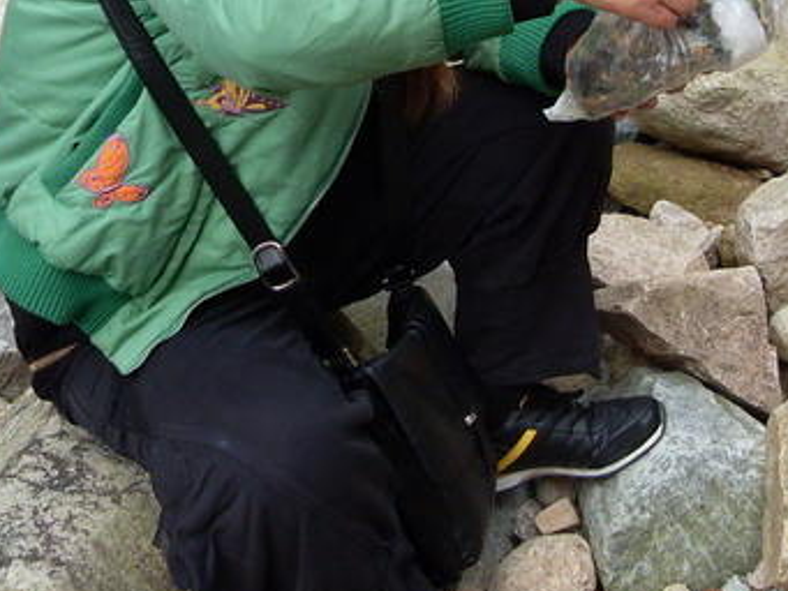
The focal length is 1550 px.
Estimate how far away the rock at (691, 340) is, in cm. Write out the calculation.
Edge pixels: (601, 326), (769, 326)
Physical size ≈ 28.8 cm
Apparent size = 769 - 601 = 168 px
Distance from the camera = focal length × physical size / apparent size = 1550 × 28.8 / 168 = 265.7 cm
